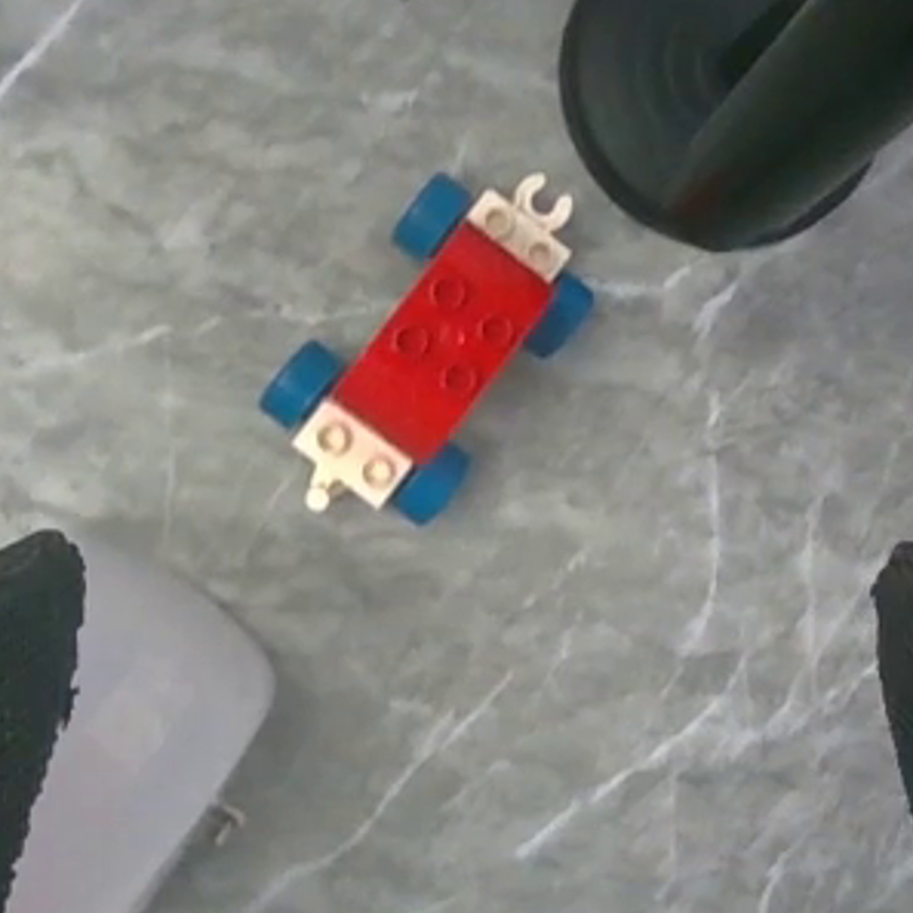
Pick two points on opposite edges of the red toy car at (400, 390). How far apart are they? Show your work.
Physical size ≈ 11.4 cm
Opposite edges: (309, 507), (544, 207)
Apparent size = √((544 − 309)² + (507 − 207)²) = 381 px
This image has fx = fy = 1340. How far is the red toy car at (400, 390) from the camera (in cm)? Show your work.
Distance = focal length × physical size / apparent size = 1340 × 11.4 / 381 = 40.1 cm
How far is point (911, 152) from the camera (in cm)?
45.2
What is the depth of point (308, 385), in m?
0.390
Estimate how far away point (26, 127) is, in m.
0.402
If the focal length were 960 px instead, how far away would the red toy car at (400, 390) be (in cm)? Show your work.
Distance = focal length × physical size / apparent size = 960 × 11.4 / 381 = 28.7 cm
